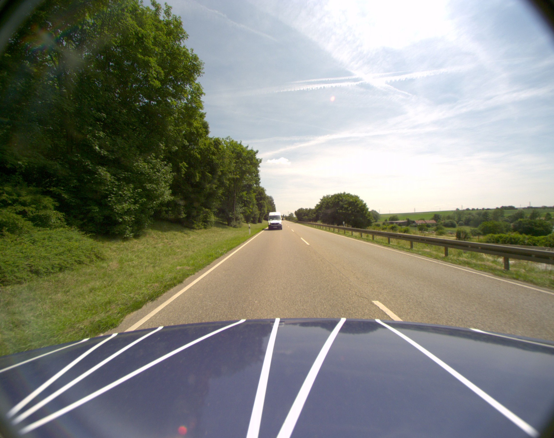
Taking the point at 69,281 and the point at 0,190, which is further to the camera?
the point at 0,190

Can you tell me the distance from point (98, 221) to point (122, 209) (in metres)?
1.72

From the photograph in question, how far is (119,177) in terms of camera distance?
1051cm

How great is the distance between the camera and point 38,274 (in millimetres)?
5503

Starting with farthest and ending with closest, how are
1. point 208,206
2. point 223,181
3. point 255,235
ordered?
1. point 223,181
2. point 208,206
3. point 255,235

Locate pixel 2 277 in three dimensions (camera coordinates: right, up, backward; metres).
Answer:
(-6.78, -1.39, -4.78)

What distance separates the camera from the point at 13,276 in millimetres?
5013

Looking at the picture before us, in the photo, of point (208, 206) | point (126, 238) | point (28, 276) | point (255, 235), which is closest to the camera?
point (28, 276)

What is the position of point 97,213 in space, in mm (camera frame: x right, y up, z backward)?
(-9375, 390, -10101)

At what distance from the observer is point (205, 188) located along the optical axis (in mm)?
20256

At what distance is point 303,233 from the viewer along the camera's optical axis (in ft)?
70.2

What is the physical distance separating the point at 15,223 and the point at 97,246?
2.26 m

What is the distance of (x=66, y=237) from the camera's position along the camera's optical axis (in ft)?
25.3

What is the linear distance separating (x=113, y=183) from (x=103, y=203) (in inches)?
50.9

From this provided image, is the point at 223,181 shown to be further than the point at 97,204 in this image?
Yes

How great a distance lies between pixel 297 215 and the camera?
7387 centimetres

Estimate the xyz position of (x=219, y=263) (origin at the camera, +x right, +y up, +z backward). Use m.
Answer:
(-2.31, -1.67, -7.64)

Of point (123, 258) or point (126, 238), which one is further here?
point (126, 238)

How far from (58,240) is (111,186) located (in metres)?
4.08

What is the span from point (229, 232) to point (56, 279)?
19.5 meters

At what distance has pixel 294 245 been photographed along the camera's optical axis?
470 inches

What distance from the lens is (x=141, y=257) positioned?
9091 millimetres

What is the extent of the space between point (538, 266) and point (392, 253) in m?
4.65
